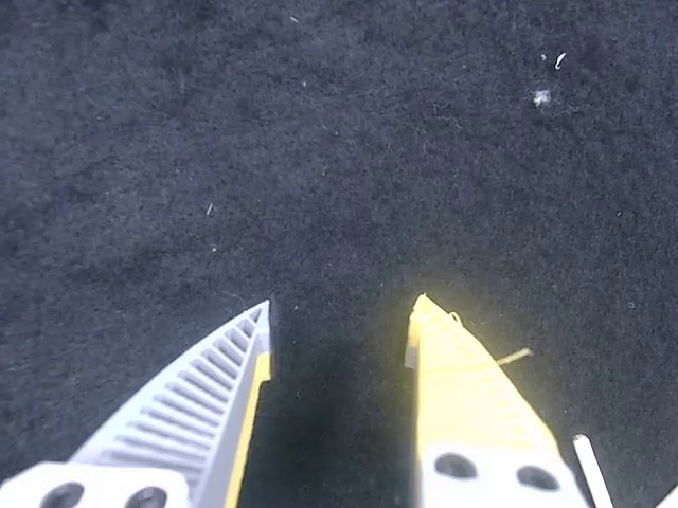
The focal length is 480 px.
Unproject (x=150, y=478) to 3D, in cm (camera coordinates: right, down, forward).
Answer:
(-2.6, 3.4, 7.0)

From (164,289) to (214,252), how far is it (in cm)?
1.7

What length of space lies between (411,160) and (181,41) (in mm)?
78

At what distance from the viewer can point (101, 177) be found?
12.9cm

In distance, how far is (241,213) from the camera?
140 millimetres

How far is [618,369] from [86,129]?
7.75 inches

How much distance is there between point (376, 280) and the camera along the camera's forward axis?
0.15 meters

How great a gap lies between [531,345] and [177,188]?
5.12 inches

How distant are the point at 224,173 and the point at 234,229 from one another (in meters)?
0.02

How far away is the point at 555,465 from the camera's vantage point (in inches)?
3.02

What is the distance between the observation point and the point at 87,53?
0.13 meters

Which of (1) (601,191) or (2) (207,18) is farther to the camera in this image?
(1) (601,191)

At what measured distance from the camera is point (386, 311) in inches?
6.06

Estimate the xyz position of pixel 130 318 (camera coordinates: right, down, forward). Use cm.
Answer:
(-5.3, 1.9, 13.0)

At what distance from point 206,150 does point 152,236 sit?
0.094 ft

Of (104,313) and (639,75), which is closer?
(104,313)

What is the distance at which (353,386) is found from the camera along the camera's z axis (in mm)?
149

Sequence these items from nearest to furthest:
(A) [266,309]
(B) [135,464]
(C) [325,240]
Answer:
(B) [135,464]
(A) [266,309]
(C) [325,240]

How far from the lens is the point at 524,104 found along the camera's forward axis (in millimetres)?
173

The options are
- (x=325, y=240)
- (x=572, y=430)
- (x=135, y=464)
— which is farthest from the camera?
(x=572, y=430)

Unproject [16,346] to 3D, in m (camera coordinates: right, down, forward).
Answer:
(-0.079, 0.025, 0.122)

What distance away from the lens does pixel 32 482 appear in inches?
2.67

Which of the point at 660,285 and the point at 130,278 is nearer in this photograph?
the point at 130,278
